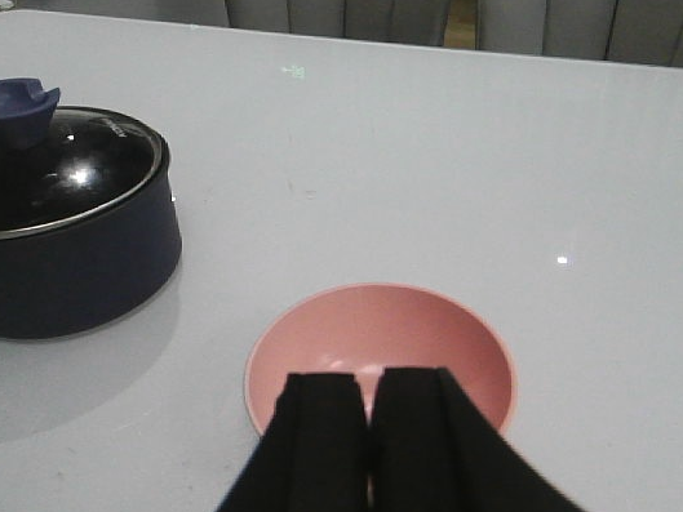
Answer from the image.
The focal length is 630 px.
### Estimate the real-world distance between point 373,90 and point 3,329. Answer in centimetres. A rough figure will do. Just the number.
47

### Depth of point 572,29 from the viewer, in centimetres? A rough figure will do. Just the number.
116

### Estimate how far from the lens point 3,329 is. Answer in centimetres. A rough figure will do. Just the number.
41

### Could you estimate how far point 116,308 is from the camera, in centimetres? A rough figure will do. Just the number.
43

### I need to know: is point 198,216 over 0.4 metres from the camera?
Yes.

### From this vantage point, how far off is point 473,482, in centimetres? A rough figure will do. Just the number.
8

